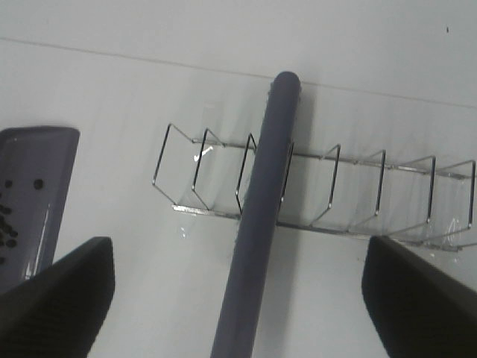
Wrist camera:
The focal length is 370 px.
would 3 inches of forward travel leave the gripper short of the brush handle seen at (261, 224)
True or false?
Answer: True.
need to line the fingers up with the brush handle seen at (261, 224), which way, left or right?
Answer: Right.
